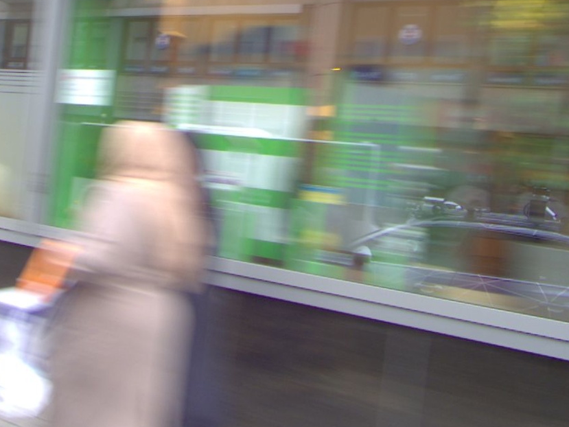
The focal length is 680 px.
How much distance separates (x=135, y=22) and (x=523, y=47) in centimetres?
260

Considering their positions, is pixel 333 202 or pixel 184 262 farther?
pixel 333 202

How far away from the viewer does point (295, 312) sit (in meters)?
3.52

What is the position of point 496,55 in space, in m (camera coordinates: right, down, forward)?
(1.06, -0.77, 3.65)

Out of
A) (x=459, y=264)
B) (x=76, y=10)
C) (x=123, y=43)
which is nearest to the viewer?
(x=459, y=264)

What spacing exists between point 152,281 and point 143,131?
11.7ft

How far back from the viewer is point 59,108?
418 cm

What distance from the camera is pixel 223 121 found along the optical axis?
429 cm

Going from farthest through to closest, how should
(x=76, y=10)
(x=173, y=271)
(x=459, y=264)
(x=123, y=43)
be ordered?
(x=123, y=43) > (x=76, y=10) > (x=459, y=264) > (x=173, y=271)

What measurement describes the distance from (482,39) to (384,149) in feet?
2.42

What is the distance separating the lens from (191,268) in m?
2.51

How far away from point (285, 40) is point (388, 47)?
2.23 ft

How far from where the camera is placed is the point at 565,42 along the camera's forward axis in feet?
11.6

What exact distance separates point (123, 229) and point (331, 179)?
1.95 metres

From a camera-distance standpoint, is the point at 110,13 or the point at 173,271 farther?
the point at 110,13

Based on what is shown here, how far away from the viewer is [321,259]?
3843mm

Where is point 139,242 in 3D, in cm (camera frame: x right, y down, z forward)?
(-50, 10, 231)

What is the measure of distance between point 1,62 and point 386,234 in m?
4.26

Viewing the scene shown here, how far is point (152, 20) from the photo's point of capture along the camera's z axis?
4227 mm

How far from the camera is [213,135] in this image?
4.31 m

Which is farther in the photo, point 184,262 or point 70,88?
point 70,88

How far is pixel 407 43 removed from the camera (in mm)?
4040

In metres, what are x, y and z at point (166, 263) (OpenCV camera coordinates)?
(-0.43, 0.18, 2.44)
